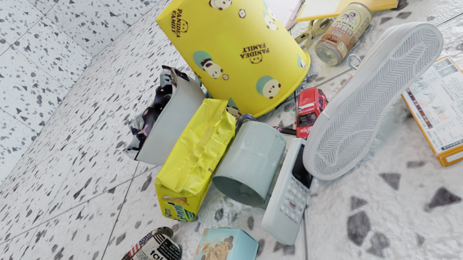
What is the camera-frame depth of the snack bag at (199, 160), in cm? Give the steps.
Edges: (222, 100), (166, 217)
Real size parallel to the image plane ≈ 22.1 cm
Size in the image = sqrt((222 - 166)^2 + (217 - 100)^2) = 130 px
Focal length ≈ 330 px
Depth = focal length * real size / size in the image = 330 * 22.1 / 130 = 56.1 cm
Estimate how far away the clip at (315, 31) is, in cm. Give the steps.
Edges: (329, 18), (303, 46)
Real size parallel to the image plane ≈ 8.6 cm
Size in the image = sqrt((329 - 303)^2 + (46 - 18)^2) = 38 px
Depth = focal length * real size / size in the image = 330 * 8.6 / 38 = 74.7 cm
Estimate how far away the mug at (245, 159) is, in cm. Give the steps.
Edges: (272, 127), (234, 200)
Real size parallel to the image plane ≈ 12.5 cm
Size in the image = sqrt((272 - 234)^2 + (200 - 127)^2) = 82 px
Depth = focal length * real size / size in the image = 330 * 12.5 / 82 = 50.3 cm
